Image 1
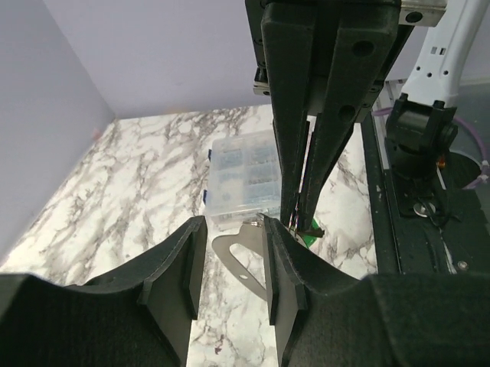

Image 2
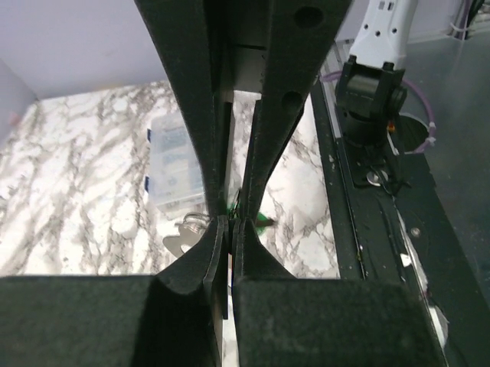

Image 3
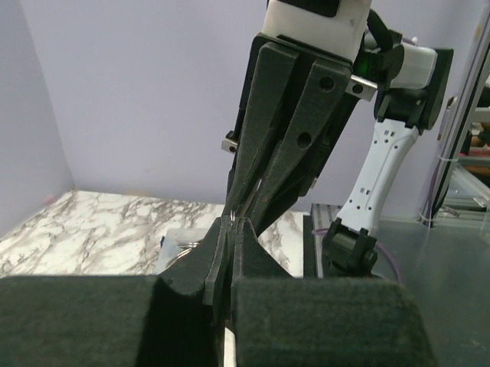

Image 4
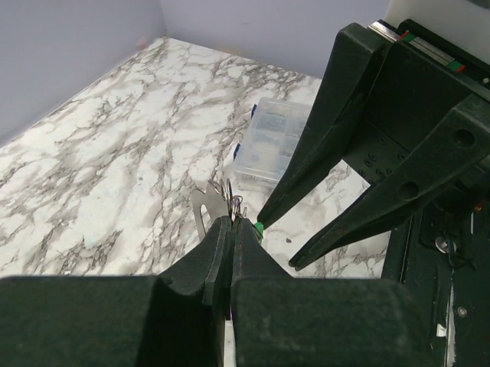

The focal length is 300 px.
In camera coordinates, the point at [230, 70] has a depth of 0.754 meters.
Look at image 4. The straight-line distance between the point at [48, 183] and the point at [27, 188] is 0.033 meters.
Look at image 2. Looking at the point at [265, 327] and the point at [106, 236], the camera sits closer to the point at [265, 327].
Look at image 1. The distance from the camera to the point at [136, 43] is 0.760 meters.
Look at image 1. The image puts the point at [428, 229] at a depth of 0.444 meters.
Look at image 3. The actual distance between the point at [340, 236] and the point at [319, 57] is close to 0.401 meters.
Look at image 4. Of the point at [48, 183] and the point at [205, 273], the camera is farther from the point at [48, 183].
